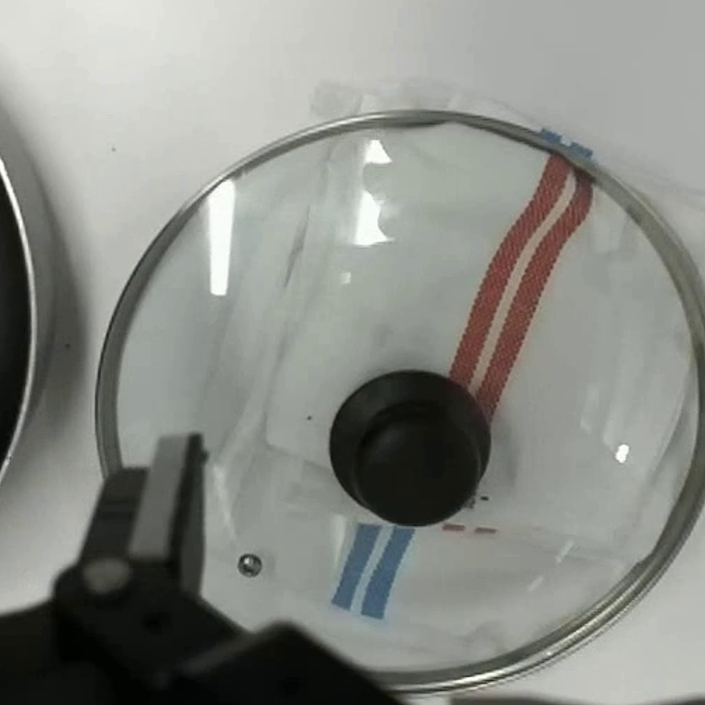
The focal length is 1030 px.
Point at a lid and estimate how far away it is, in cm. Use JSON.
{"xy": [413, 315], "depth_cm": 40.9}
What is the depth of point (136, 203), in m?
0.418
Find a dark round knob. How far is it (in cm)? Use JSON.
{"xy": [413, 430], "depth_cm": 38.4}
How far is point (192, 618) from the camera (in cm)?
10.8
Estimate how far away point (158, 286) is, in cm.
42.2
